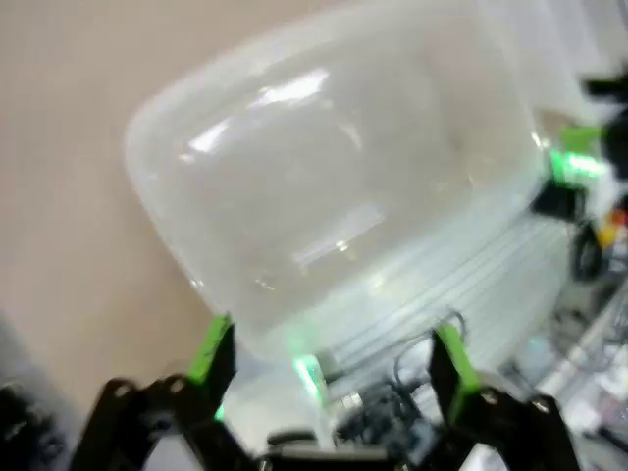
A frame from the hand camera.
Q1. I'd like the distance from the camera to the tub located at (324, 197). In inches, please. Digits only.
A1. 14.1

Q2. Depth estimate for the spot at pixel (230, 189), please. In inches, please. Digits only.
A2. 12.9

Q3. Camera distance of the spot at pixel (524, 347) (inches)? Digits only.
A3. 29.2

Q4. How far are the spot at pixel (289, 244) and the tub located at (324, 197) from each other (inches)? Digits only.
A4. 2.3

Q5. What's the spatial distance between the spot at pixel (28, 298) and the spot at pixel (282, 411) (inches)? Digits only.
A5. 12.8

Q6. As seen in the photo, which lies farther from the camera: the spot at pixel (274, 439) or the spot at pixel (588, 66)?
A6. spot at pixel (588, 66)

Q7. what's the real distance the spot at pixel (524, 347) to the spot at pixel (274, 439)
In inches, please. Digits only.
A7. 26.8

